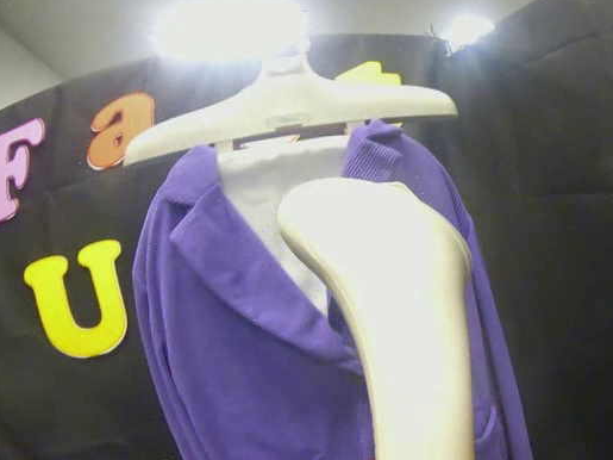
distance from the spot at pixel (231,262) to the purple garment near (248,364) is roughly 11 cm
The camera depth at the spot at pixel (271,347) is 35 cm.
The range from the camera to the purple garment near (248,364) is 36 cm.
The camera depth at the spot at pixel (508,18) is 83 cm.
The cream steamer near (401,352) lies at roughly 12 cm from the camera.
The distance from the camera to the spot at pixel (221,423) comes out to 35 cm.
